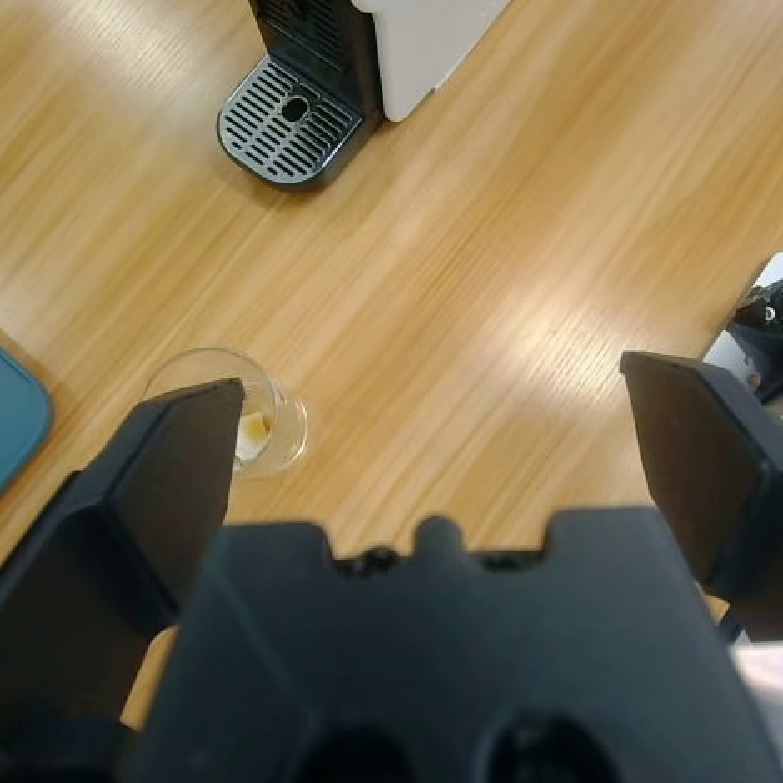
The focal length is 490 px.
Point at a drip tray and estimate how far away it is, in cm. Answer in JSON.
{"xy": [284, 129], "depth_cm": 33.3}
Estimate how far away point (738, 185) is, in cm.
36.1
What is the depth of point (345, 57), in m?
0.292
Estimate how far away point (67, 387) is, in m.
0.337
